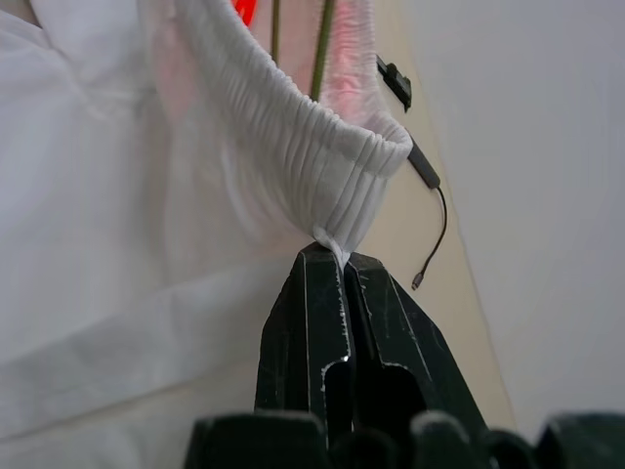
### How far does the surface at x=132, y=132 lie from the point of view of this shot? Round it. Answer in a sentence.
The camera sees the surface at x=132, y=132 at a depth of 27 centimetres.

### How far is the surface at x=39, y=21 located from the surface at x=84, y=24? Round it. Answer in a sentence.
The segment joining the surface at x=39, y=21 and the surface at x=84, y=24 has a length of 3 centimetres.

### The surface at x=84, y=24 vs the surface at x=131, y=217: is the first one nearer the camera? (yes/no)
no

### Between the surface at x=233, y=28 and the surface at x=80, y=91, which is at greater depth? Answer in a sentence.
Between the surface at x=233, y=28 and the surface at x=80, y=91, the greater distance from the camera belongs to the surface at x=80, y=91.

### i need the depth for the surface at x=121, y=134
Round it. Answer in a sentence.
Looking through the camera, the surface at x=121, y=134 is about 27 centimetres away.

